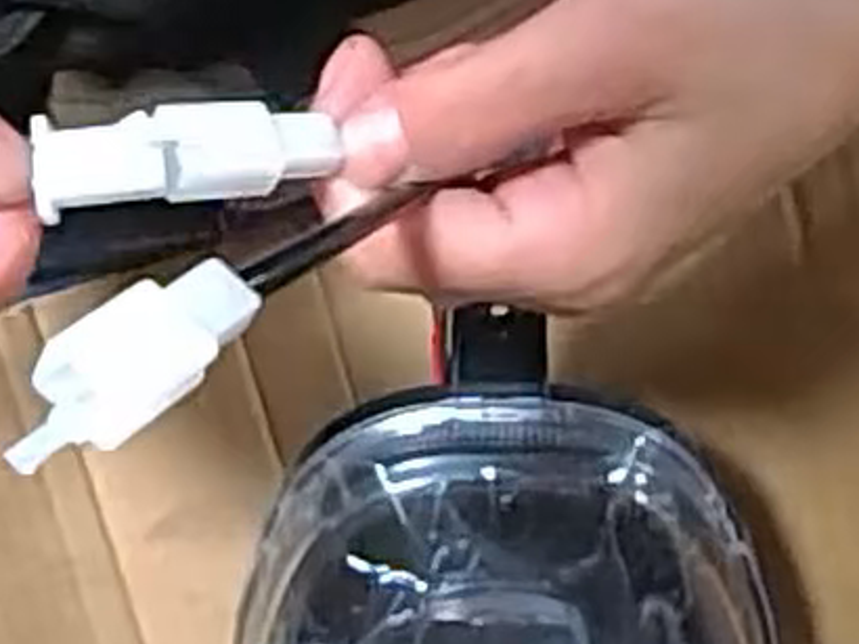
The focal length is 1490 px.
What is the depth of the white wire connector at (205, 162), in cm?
23.0
